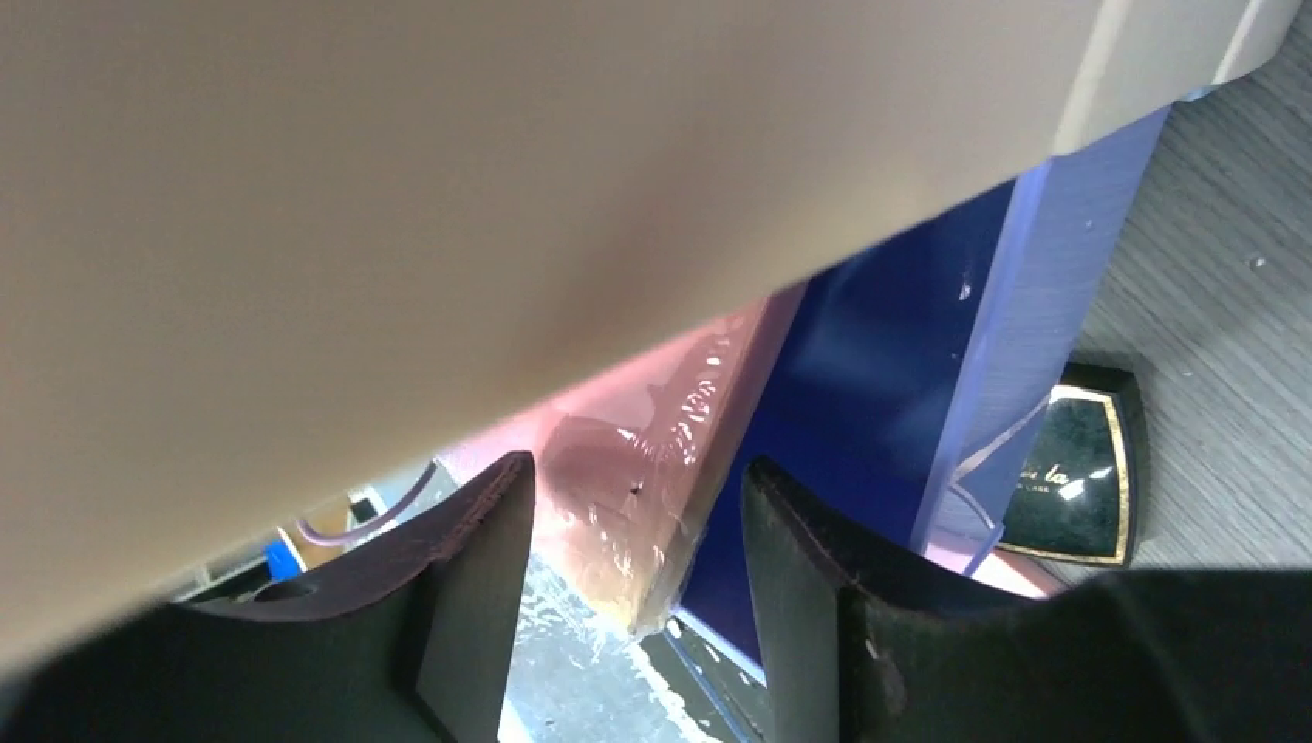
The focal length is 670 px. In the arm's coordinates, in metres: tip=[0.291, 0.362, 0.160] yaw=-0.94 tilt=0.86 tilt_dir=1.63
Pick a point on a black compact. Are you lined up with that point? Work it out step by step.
Black compact: pixel (1068, 519)
Going straight down, the gripper lands at: (634, 460)
Offset right in the image ≈ 0.067 m
Offset up in the image ≈ -0.054 m
Image right, in the arm's axes = (cos(yaw), sin(yaw)) = (cos(-0.94), sin(-0.94)) = (0.590, -0.808)
Image up, in the arm's axes = (-sin(yaw), cos(yaw)) = (0.808, 0.590)
Move = offset right × image right + offset up × image up = 0.067 × (0.590, -0.808) + (-0.054) × (0.808, 0.590) = (-0.004, -0.086) m
Goal = tip + move = (0.291, 0.362) + (-0.004, -0.086) = (0.287, 0.276) m
Distance to move = √((-0.004)² + (-0.086)²) = 0.086 m
Lined up (within 0.02 m)? 0.086 ≥ 0.02, so no
